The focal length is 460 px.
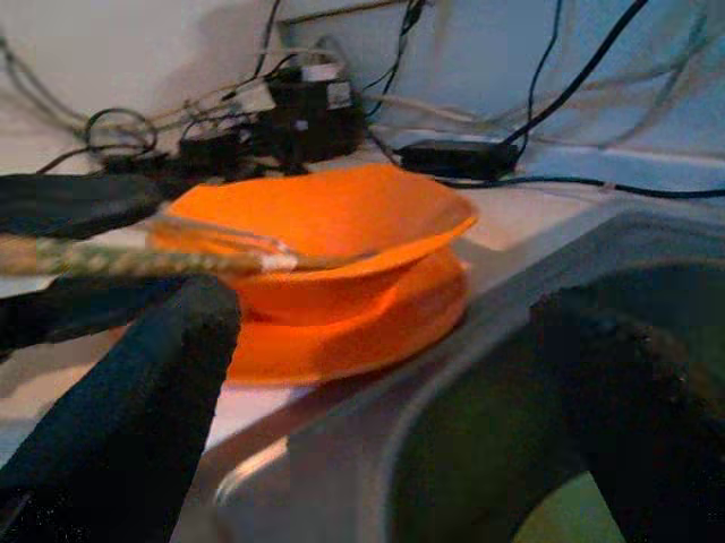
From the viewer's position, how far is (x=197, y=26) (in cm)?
71.9

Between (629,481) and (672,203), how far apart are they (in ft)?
1.337

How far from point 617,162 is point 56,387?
48.2cm

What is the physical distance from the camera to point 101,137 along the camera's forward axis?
68.1 centimetres

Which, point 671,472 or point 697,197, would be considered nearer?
point 671,472

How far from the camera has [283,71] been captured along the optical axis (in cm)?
68.8

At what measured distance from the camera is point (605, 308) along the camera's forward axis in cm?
8.1

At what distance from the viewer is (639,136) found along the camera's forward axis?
0.413 meters

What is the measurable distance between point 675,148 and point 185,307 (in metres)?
0.457

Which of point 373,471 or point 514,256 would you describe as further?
point 514,256

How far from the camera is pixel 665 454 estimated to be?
0.211 feet

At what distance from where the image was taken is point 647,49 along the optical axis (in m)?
0.378

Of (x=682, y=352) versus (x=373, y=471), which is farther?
(x=373, y=471)

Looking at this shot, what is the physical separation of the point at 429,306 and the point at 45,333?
182mm

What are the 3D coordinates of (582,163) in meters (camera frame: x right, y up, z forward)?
(0.229, 0.102, 0.454)

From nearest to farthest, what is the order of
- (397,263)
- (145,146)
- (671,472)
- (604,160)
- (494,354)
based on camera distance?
(671,472) → (397,263) → (494,354) → (604,160) → (145,146)

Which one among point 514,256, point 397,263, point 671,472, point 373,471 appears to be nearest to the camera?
point 671,472

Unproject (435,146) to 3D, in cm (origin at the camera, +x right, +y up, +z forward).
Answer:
(9.6, 14.3, 54.8)

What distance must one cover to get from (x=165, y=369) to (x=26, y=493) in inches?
0.85

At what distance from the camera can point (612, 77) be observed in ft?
1.334

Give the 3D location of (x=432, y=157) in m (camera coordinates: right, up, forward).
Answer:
(0.090, 0.127, 0.536)

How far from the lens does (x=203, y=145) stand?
0.520 metres

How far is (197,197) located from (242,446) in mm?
191
